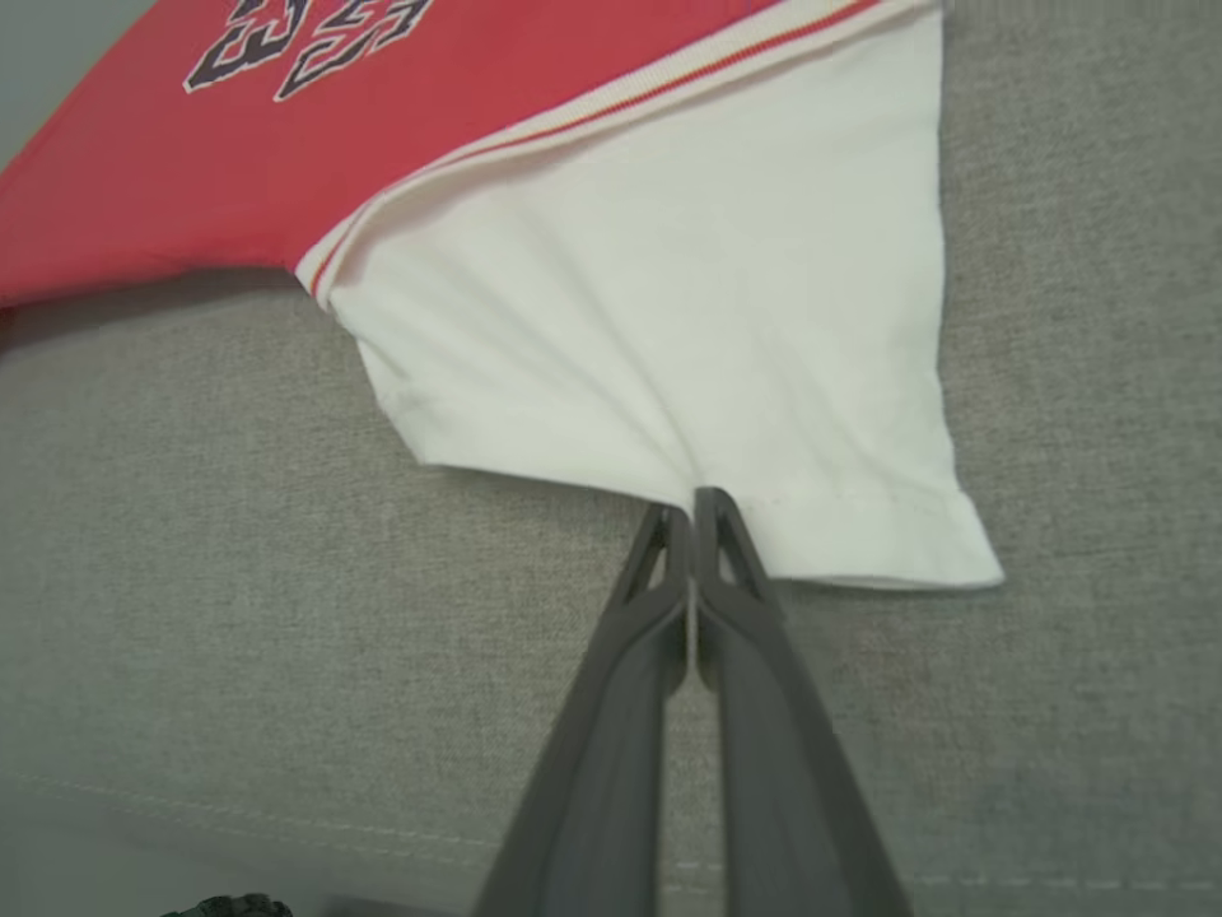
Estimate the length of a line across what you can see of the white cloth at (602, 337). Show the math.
Physical span ≈ 12.3 cm
Endpoints: (365, 364), (941, 299)
Apparent span = √((941 - 365)² + (364 - 299)²) = 580 px
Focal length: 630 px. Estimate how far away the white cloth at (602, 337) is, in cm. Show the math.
Distance from the camera = focal length · physical span / apparent span = 630 · 12.3 / 580 = 13.4 cm
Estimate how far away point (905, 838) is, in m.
0.099
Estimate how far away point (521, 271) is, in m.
0.140
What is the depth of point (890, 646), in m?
0.103
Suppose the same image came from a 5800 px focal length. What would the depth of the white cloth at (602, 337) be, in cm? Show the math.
Distance from the camera = focal length · physical span / apparent span = 5800 · 12.3 / 580 = 123.0 cm
